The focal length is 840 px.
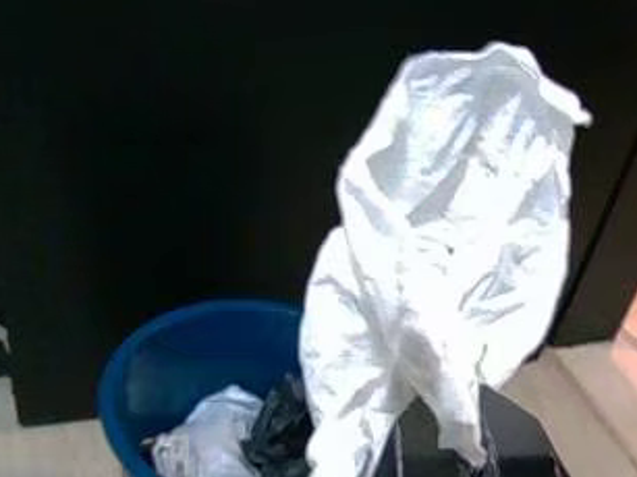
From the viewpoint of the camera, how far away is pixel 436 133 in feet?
0.396

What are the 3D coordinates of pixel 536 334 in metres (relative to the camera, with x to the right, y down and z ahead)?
(0.032, 0.014, 0.120)

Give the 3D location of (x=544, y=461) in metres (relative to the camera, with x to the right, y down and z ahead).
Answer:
(0.022, 0.022, 0.080)

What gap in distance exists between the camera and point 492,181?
119 mm

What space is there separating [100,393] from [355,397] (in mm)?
726

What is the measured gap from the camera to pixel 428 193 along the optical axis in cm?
12.0

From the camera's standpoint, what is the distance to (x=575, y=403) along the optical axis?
131.2 cm

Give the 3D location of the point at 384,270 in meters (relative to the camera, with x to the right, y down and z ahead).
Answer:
(0.009, 0.004, 0.110)

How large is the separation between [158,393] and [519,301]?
851 millimetres

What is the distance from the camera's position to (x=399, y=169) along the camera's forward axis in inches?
4.76

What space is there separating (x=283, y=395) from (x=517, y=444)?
0.884 m

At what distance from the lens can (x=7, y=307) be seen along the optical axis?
0.997m

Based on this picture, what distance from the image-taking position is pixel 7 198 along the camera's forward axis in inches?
35.94

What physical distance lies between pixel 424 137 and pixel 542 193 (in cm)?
1.9

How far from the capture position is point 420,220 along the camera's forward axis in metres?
0.118

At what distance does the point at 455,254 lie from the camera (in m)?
0.117
